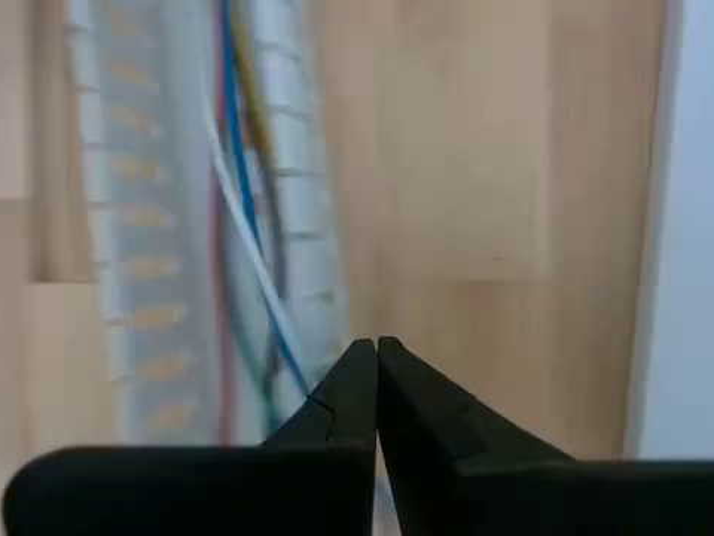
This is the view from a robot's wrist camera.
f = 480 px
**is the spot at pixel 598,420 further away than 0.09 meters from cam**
yes

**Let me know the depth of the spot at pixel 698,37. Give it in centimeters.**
14 centimeters

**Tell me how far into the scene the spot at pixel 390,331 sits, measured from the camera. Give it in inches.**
6 inches

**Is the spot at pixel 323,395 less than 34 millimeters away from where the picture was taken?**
no

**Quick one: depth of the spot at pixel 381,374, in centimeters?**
9 centimeters

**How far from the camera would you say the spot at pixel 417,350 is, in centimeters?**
15 centimeters

